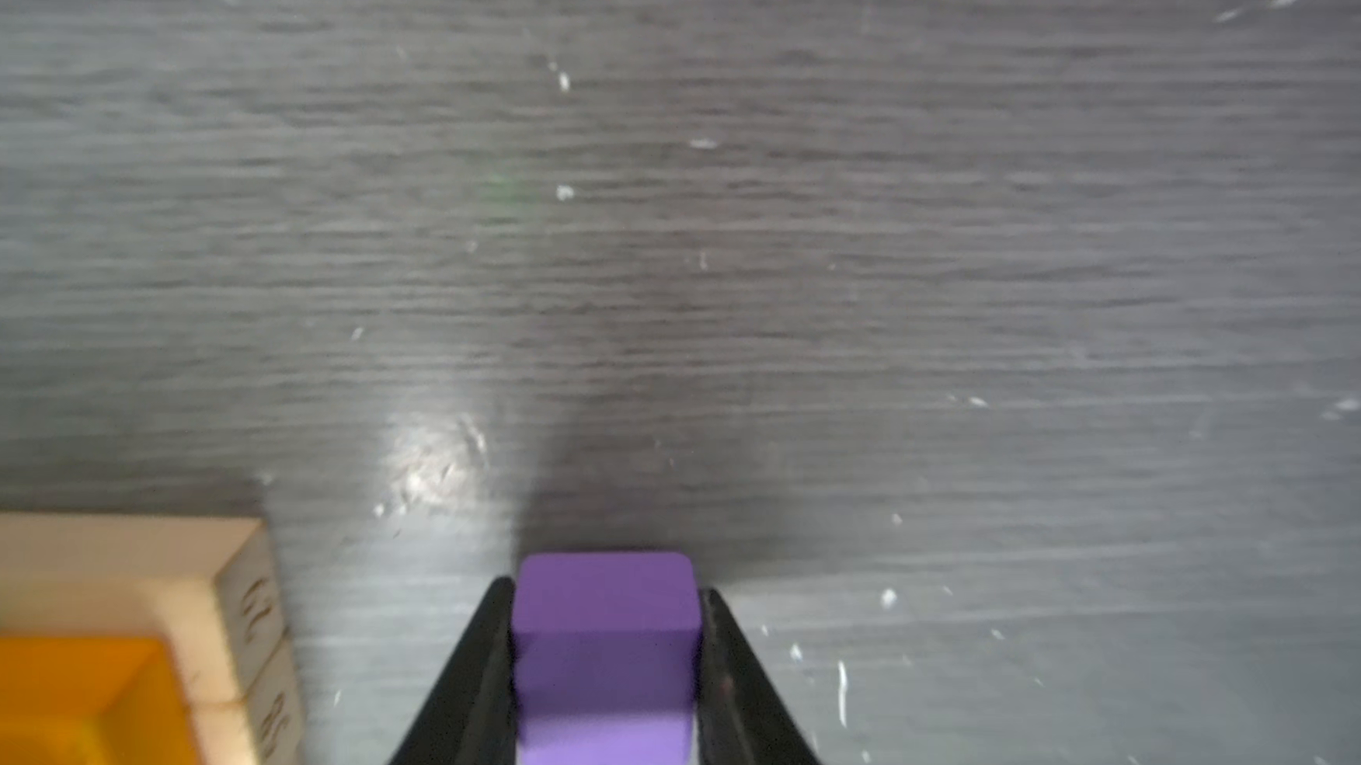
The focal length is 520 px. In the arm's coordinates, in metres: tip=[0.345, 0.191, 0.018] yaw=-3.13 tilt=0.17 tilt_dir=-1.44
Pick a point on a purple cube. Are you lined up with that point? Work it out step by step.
Purple cube: at (604, 650)
Spot straight below the gripper: (616, 612)
Error right in the image ~ -0.002 m
Error up in the image ~ 0.008 m, after correcting for the viewing angle (in raw pixels, the point is below the landing spot)
Image right, in the arm's axes = (cos(yaw), sin(yaw)) = (cos(-3.13), sin(-3.13)) = (-1.000, -0.012)
Image up, in the arm's axes = (-sin(yaw), cos(yaw)) = (0.012, -1.000)
Move = error right * image right + error up * image up = -0.002 * (-1.000, -0.012) + 0.008 * (0.012, -1.000) = (0.002, -0.008) m
Goal = tip + move = (0.345, 0.191) + (0.002, -0.008) = (0.347, 0.183) m
Distance to move = sqrt(0.002**2 + (-0.008)**2) = 0.008 m
Lined up (within 0.02 m)? 0.008 < 0.02, so yes
